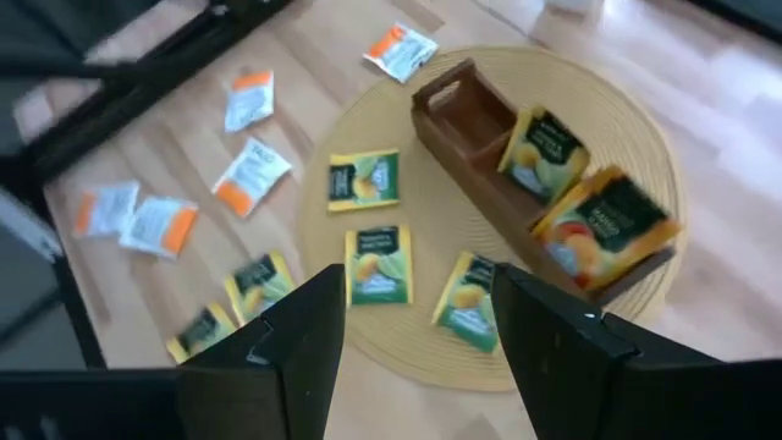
Input: Scanning sideways across the image, starting from which edge, left or right, would the green-and-yellow tea sachet located at 544,163 turn up sooner?
Output: right
Input: If the image centre were the origin and the x-axis pointed left, would the green-and-yellow tea sachet located at 544,163's x value be positive or negative?
Output: negative
